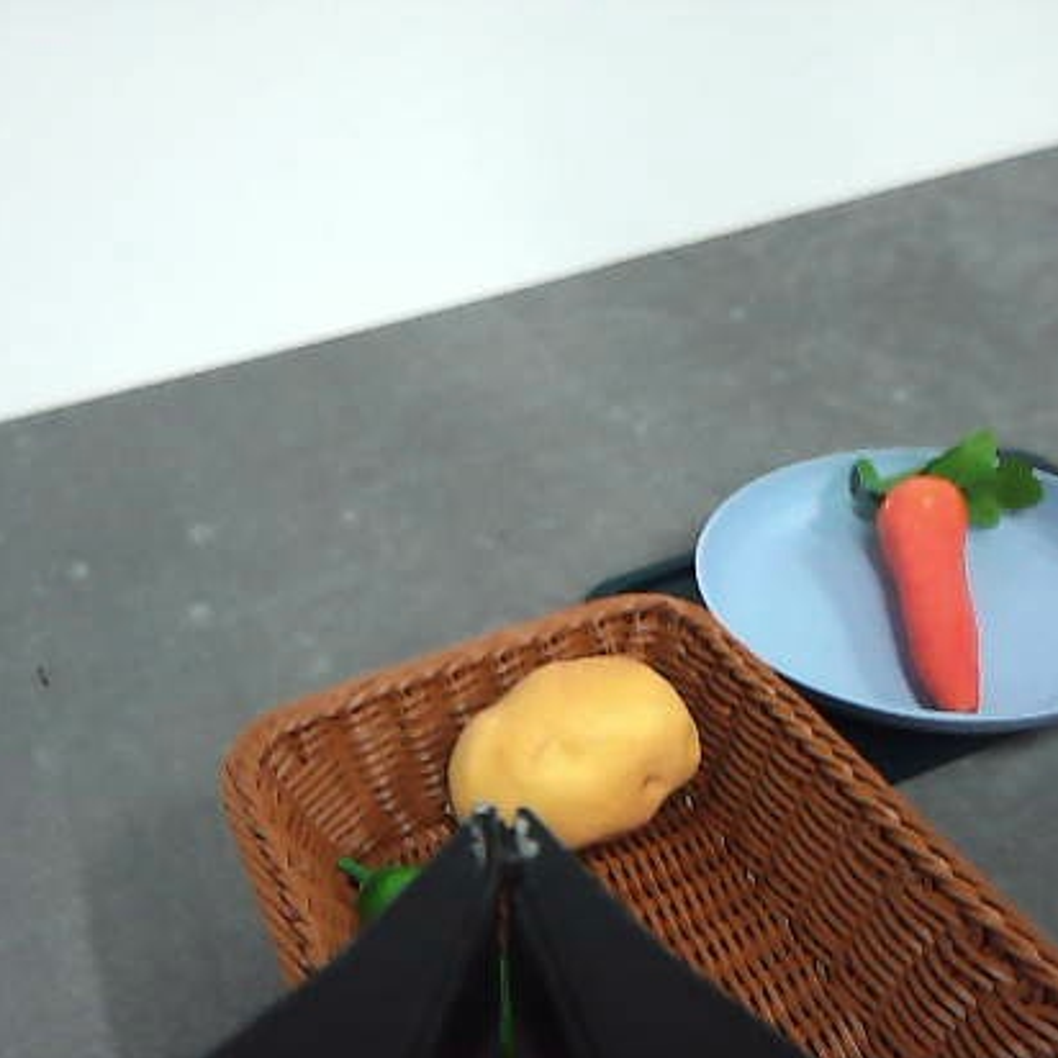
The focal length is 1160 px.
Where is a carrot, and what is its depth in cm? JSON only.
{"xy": [925, 509], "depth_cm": 54.5}
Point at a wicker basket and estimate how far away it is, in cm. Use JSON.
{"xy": [787, 874], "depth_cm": 39.9}
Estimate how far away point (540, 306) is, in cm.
82.1
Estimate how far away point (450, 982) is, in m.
0.092
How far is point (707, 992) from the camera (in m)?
0.090
